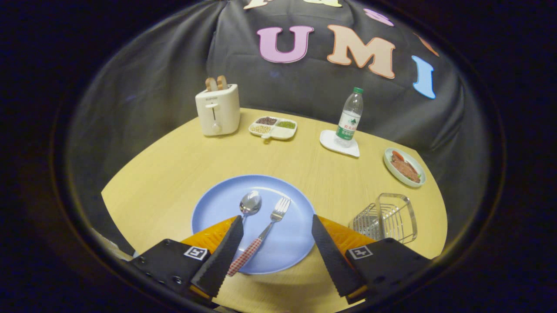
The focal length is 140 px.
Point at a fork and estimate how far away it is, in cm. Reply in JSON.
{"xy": [278, 209], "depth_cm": 24.4}
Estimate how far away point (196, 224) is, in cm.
18.4
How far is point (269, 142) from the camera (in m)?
0.430
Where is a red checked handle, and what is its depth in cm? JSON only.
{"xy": [244, 256], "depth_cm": 15.6}
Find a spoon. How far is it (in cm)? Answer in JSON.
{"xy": [250, 202], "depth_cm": 24.8}
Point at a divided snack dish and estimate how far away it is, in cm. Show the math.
Position in the image: (273, 127)
Edge pixels: (250, 126), (296, 129)
Size in the image = sqrt((296 - 250)^2 + (129 - 126)^2) = 46 px
Physical size: about 16.3 cm
Distance = focal length * physical size / size in the image = 140 * 16.3 / 46 = 49.6 cm
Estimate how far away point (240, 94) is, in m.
0.717
